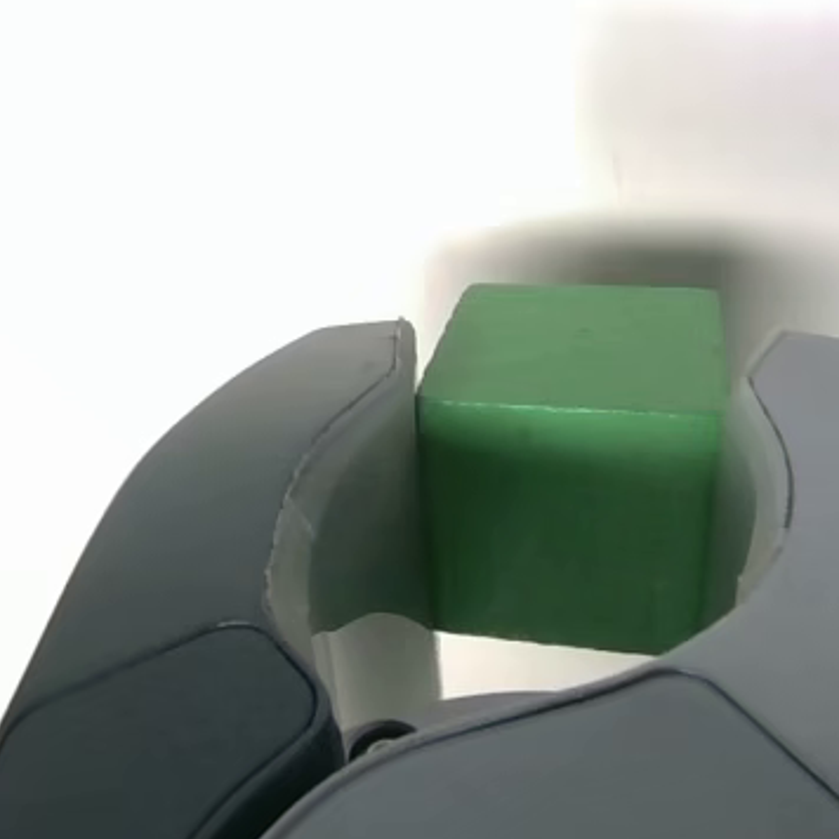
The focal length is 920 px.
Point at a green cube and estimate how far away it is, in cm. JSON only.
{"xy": [573, 401], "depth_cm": 11.1}
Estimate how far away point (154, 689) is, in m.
0.070
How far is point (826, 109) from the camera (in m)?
0.193
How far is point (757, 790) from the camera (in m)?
0.055
